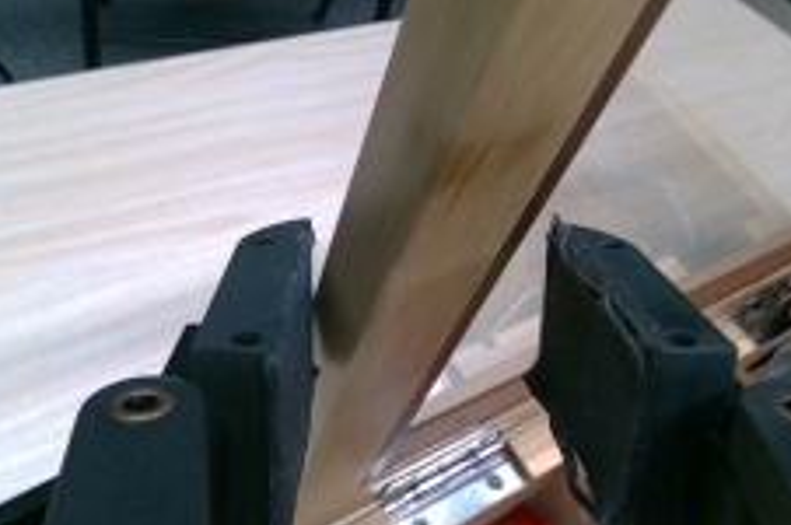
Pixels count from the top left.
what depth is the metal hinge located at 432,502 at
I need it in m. The camera is 0.180 meters from the metal hinge located at 432,502.
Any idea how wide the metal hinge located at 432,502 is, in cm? Approximately 1.6 centimeters.
